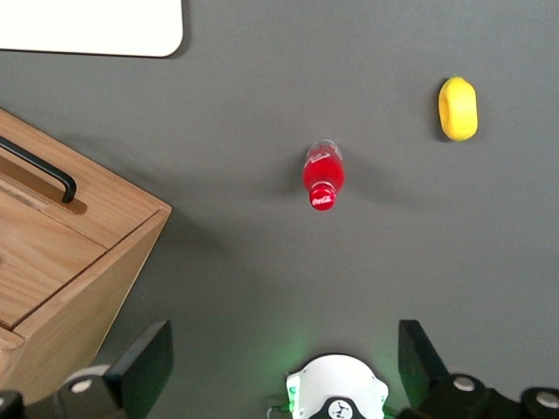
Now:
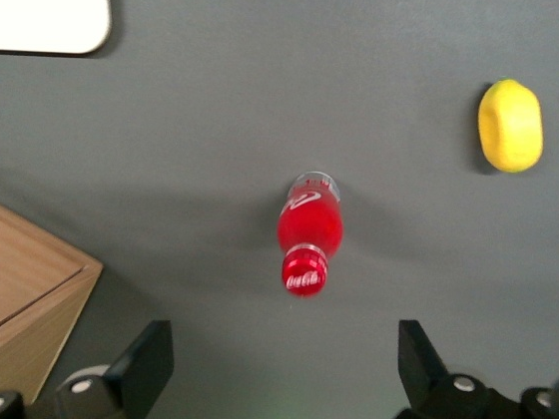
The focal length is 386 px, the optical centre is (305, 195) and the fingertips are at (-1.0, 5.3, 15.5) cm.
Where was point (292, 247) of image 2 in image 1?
[314, 183]
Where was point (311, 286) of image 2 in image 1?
[327, 204]
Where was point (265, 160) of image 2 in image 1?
[290, 131]
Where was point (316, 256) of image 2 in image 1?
[329, 188]
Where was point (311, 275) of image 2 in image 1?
[327, 198]
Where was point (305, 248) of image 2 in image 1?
[323, 183]
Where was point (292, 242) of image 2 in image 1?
[314, 181]
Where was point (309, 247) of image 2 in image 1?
[325, 183]
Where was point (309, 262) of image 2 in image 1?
[325, 190]
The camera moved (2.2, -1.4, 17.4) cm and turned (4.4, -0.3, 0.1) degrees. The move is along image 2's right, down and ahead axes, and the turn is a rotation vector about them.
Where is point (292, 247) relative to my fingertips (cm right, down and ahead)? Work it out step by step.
Same point in image 1: (314, 183)
Lens distortion: small
With the camera's turn undone = (314, 183) rotated by (-4.4, 0.3, -0.1) degrees = (316, 213)
Parallax in y = 213 − 247 = -34 px
Pixels from centre = 213 − 195 = 18 px
Depth = (focal length × move down − pixels from centre × move ahead) / parallax = (386 × (-1.4) − 18 × 17.4) / (-34) = (-540.4 − 313.2) / (-34) = -853.6 / (-34) = 25.1 cm
Right of the camera = (x − centre x) × depth / focal length = (292 − 305) × 25.1 / 386 = -0.8 cm
Down from the camera = (y − centre y) × depth / focal length = (247 − 195) × 25.1 / 386 = 3.4 cm
From the fingertips = (right, down, depth) − fingertips = (-0.8, 3.4, 25.1) − (-1.0, 5.3, 15.5) = (0.2, -1.9, 9.6) cm
Between the fingers? no
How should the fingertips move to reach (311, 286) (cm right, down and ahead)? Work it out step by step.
Same point in image 1: (327, 204)
Lens distortion: small
With the camera's turn undone = (327, 204) rotated by (-4.4, 0.3, -0.1) degrees = (329, 234)
Parallax in y = 234 − 286 = -52 px
Pixels from centre = 234 − 195 = 39 px
Depth = (focal length × move down − pixels from centre × move ahead) / parallax = (386 × (-1.4) − 39 × 17.4) / (-52) = (-540.4 − 678.6) / (-52) = -1219 / (-52) = 23.4 cm
Right of the camera = (x − centre x) × depth / focal length = (311 − 305) × 23.4 / 386 = 0.4 cm
Down from the camera = (y − centre y) × depth / focal length = (286 − 195) × 23.4 / 386 = 5.5 cm
From the fingertips = (right, down, depth) − fingertips = (0.4, 5.5, 23.4) − (-1.0, 5.3, 15.5) = (1.4, 0.2, 7.9) cm
Between the fingers? no
